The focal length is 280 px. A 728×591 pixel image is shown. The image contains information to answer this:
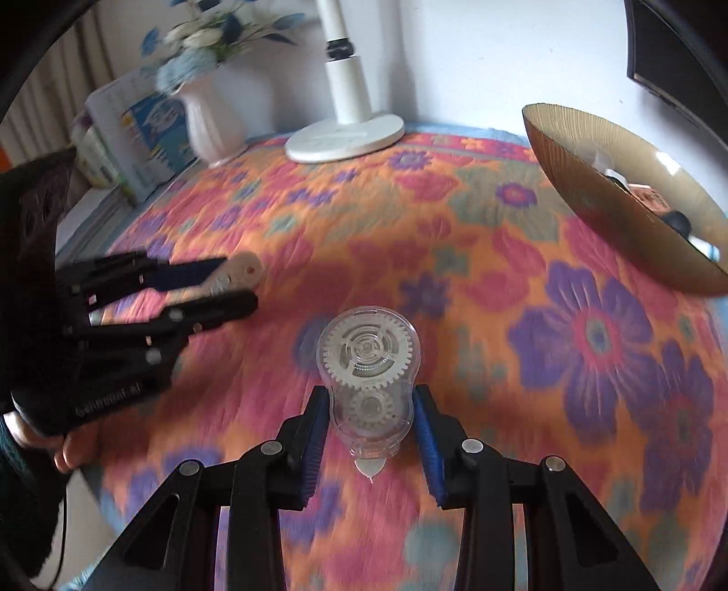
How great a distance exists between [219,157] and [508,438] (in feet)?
1.646

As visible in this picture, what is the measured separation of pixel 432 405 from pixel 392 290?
82 mm

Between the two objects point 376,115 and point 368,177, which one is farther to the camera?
point 376,115

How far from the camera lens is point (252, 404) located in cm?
13.3

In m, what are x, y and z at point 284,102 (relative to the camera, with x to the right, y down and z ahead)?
(-0.151, -0.398, 0.377)

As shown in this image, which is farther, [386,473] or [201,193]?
[201,193]

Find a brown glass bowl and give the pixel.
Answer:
[605,200]

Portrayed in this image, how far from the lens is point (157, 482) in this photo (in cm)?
10.8

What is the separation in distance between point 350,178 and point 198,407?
233 millimetres

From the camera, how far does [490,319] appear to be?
14.1 centimetres

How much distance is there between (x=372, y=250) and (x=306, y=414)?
12.4 cm

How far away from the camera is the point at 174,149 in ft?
1.362

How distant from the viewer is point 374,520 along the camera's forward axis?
0.313 ft

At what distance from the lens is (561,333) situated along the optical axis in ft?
0.420

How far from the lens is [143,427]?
0.424ft

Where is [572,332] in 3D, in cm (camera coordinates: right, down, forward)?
(11.5, 0.5, 12.7)

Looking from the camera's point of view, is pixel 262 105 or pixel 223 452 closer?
pixel 223 452

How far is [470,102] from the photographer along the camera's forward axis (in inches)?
11.75
